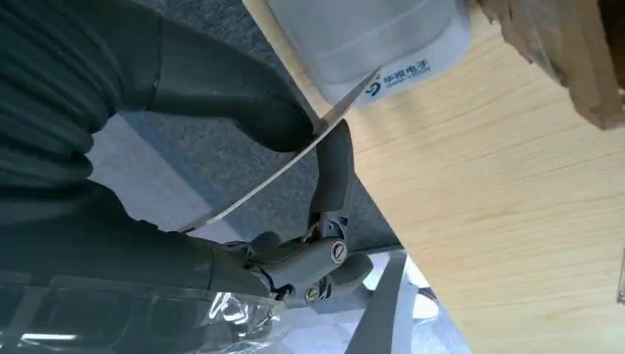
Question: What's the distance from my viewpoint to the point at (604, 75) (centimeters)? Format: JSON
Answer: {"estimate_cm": 7.4}

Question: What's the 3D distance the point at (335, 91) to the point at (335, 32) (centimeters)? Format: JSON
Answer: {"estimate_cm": 3.5}

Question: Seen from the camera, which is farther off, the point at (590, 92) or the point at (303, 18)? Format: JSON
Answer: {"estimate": "point at (303, 18)"}

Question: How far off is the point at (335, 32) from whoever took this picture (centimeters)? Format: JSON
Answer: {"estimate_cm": 17.6}

